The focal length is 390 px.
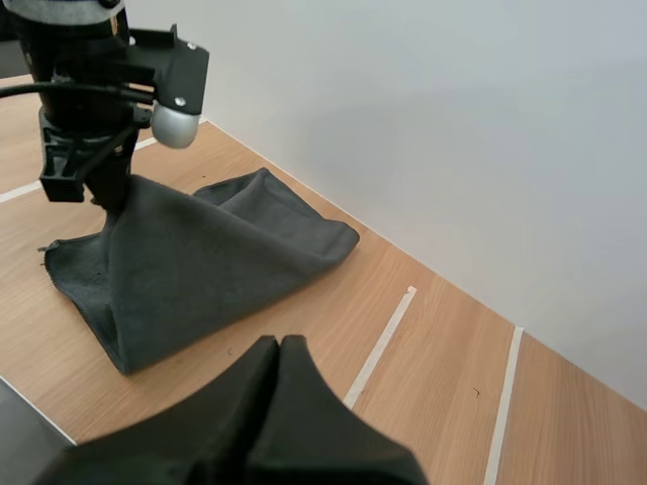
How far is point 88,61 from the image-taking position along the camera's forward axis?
0.764 ft

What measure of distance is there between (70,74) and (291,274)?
31.0 centimetres

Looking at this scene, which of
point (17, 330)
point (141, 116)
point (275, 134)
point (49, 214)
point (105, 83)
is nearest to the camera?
point (105, 83)

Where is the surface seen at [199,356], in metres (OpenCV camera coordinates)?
(-0.128, 0.110, 0.390)

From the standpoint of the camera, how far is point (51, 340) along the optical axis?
1.157 feet

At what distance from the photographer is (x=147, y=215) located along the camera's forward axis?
0.361 metres

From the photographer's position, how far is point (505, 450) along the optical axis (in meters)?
0.434

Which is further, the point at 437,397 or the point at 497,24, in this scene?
the point at 437,397

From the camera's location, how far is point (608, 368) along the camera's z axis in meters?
0.541

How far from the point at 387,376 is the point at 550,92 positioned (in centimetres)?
35.6

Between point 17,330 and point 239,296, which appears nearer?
point 17,330

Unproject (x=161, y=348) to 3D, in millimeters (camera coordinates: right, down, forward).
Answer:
(-162, 99, 379)

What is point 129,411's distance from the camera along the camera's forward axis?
0.335m

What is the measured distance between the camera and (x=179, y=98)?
0.241 m

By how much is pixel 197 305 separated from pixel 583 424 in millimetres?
499

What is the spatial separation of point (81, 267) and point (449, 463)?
43.6cm

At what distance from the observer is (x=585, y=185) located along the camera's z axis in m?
0.439

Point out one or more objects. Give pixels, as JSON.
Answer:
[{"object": "towel", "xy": [202, 262]}]
